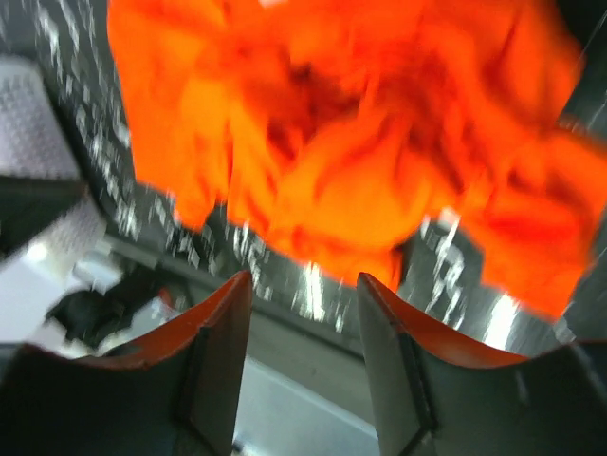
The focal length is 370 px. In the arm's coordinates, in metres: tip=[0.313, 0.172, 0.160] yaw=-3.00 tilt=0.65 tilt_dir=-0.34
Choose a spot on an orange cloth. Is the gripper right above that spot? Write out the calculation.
Orange cloth: at (340, 121)
Where the gripper would land: (389, 196)
Offset right in the image ≈ -0.040 m
Offset up in the image ≈ 0.033 m
Image right, in the arm's axes = (cos(yaw), sin(yaw)) = (cos(-3.00), sin(-3.00)) = (-0.990, -0.141)
Image up, in the arm's axes = (-sin(yaw), cos(yaw)) = (0.141, -0.990)
Move = offset right × image right + offset up × image up = -0.040 × (-0.990, -0.141) + 0.033 × (0.141, -0.990) = (0.044, -0.027) m
New position = tip + move = (0.313, 0.172) + (0.044, -0.027) = (0.357, 0.145) m
Length of the move = √(0.044² + (-0.027)²) = 0.052 m
Lined up (within 0.02 m)? 0.052 ≥ 0.02, so no
